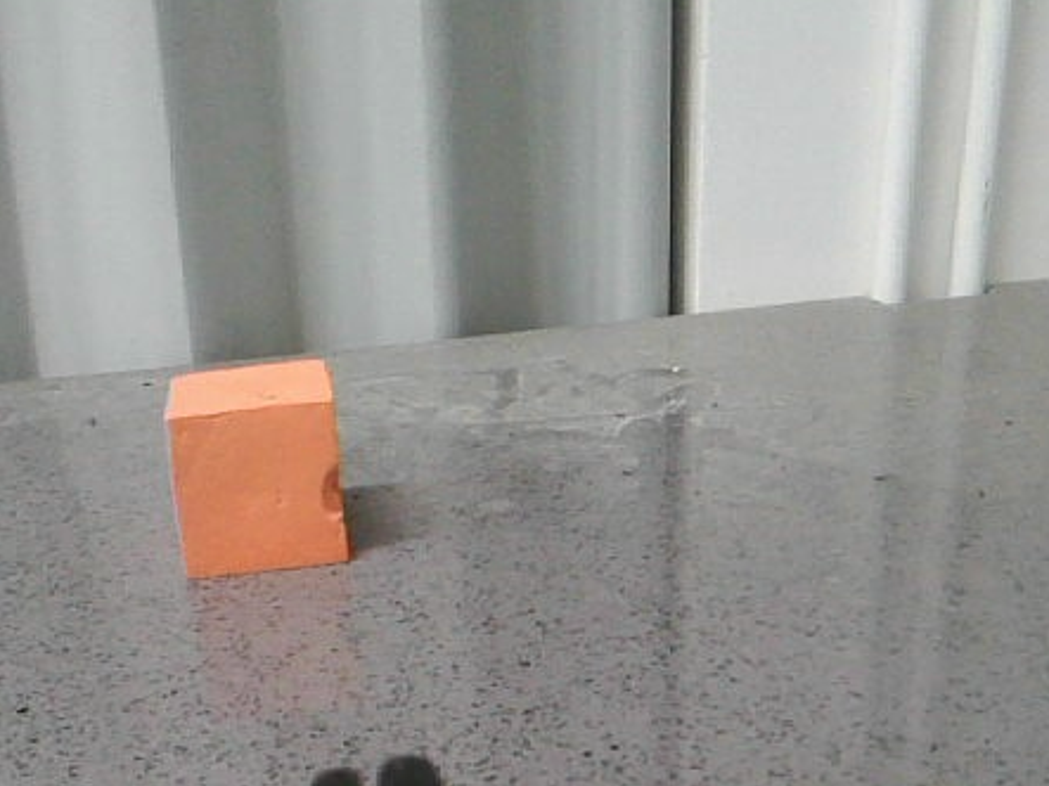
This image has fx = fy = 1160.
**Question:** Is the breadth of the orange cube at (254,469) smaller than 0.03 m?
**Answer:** no

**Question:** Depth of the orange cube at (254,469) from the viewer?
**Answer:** 39.5 cm

